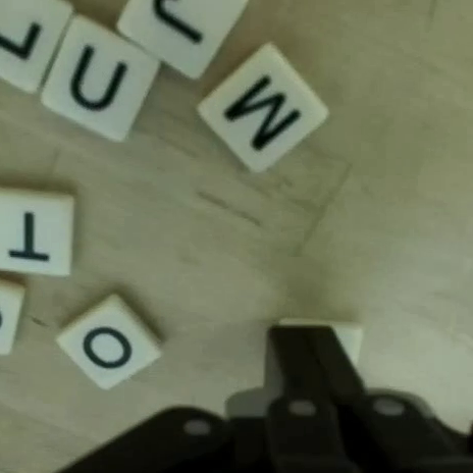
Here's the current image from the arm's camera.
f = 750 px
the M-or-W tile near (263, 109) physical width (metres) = 0.019
